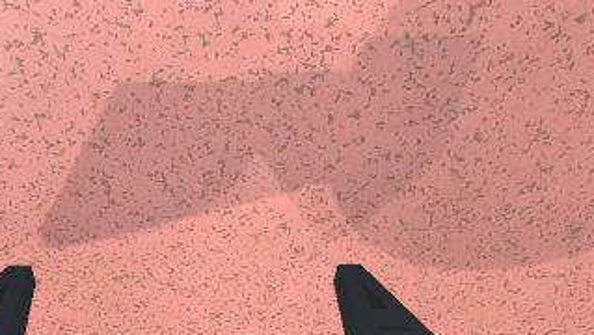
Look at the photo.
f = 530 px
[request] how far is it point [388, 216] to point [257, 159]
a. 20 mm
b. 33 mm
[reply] b
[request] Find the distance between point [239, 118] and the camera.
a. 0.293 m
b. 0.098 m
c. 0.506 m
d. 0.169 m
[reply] b
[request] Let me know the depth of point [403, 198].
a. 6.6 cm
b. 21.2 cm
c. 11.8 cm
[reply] c
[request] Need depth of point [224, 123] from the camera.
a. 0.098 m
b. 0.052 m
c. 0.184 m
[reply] a
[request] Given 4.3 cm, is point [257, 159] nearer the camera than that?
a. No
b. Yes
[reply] a
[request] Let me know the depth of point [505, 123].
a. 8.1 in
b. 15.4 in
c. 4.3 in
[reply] c
